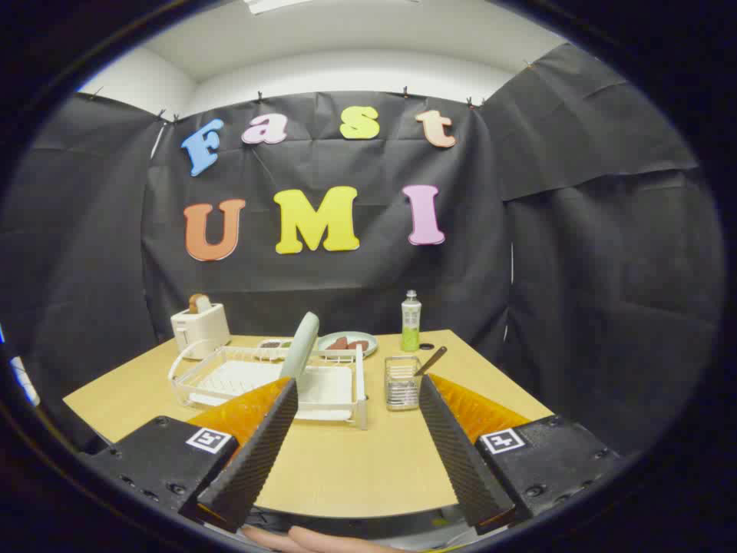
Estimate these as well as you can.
Checking: how far is the white toaster at (199, 326) from the green bottle at (410, 320)?
657 mm
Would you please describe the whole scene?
A gripper with two dark, ridged fingers with orange backs reaches towards a light wooden table. On the table are a white toaster with bread in it, a white dish rack holding a pale green plate-like item, another plate with brown food-like items, a wire basket with a dark-handled utensil, and a bottle of green liquid. Black cloth surrounds the table, and colourful letters on it spell "Fast UMI".
Camera distance of the green bottle at (410, 320)?
754 mm
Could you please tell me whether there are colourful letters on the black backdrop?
Yes, there are colourful letters on the black backdrop.
Do you think the white toaster at (199, 326) or the white dish rack at (226, 378) is closer to the camera?
the white dish rack
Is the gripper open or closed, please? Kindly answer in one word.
Open
